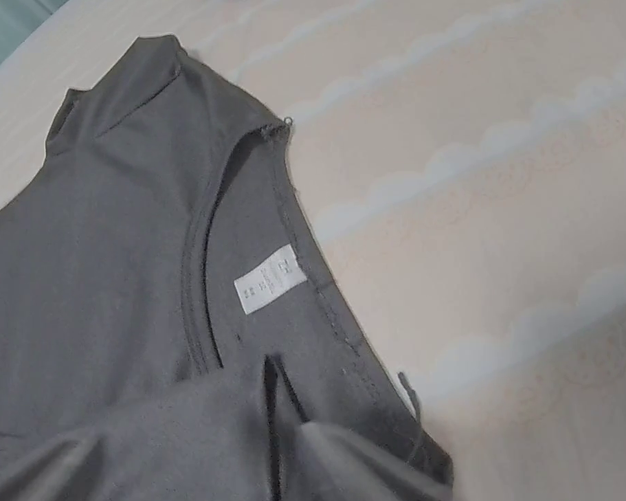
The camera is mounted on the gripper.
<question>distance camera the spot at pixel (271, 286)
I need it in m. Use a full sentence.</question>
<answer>In camera coordinates, the spot at pixel (271, 286) has a depth of 0.154 m.</answer>
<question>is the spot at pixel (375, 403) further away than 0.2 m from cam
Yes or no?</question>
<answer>no</answer>
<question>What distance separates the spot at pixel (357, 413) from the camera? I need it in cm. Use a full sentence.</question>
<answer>The spot at pixel (357, 413) is at a depth of 12.2 cm.</answer>
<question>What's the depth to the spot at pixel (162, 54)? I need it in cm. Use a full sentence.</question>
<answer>The distance between the lens and the spot at pixel (162, 54) is 25.1 cm.</answer>
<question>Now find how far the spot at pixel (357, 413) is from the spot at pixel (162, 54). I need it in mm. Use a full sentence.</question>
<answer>The 3D distance between the spot at pixel (162, 54) and the spot at pixel (357, 413) comes to 286 mm.</answer>
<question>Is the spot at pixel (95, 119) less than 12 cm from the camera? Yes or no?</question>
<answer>no</answer>
